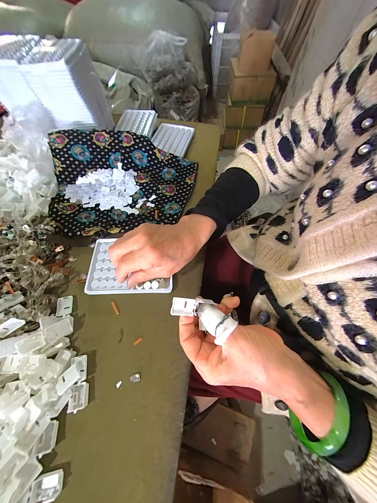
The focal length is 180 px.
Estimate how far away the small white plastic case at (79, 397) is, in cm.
21.2
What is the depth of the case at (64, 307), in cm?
26.4
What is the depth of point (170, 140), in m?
0.460
